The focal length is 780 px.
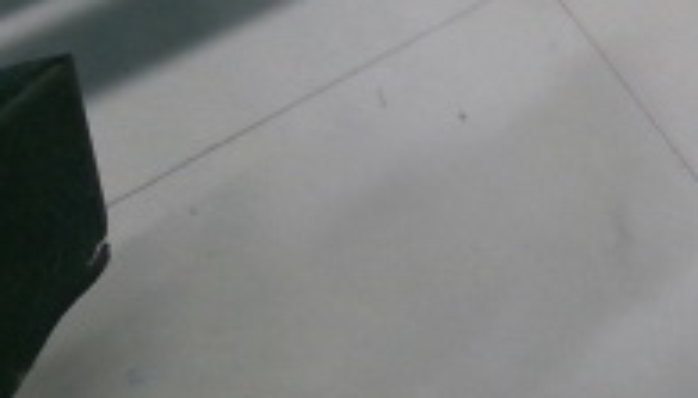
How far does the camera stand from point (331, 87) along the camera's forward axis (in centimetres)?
13.5

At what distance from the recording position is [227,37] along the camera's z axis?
13.5cm

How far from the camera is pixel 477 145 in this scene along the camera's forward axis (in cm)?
13.4

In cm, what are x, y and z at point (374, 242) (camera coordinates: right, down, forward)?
(0.4, 0.7, 12.7)

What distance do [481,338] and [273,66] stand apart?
57mm

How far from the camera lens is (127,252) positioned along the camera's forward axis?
0.401 ft

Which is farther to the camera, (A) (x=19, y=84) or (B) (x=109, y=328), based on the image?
(B) (x=109, y=328)

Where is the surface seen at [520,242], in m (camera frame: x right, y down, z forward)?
(0.029, 0.007, 0.130)

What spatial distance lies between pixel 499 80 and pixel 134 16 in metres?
0.064

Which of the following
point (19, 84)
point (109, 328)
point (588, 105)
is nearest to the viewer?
point (19, 84)

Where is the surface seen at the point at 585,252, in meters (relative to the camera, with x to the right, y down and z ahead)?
(0.041, 0.009, 0.131)

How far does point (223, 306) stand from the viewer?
12.1 centimetres

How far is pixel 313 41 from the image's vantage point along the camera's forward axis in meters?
0.137

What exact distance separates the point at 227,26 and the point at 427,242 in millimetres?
51

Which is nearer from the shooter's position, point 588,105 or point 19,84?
point 19,84

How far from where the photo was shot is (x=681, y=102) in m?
0.142

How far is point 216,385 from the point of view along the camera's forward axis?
11.8cm

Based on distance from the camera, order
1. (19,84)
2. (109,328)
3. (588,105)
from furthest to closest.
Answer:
(588,105)
(109,328)
(19,84)

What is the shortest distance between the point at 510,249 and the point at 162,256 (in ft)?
0.183

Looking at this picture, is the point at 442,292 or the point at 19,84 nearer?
the point at 19,84

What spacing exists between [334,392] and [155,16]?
0.069m

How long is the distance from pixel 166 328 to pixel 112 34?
0.050 meters

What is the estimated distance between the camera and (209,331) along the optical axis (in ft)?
0.394
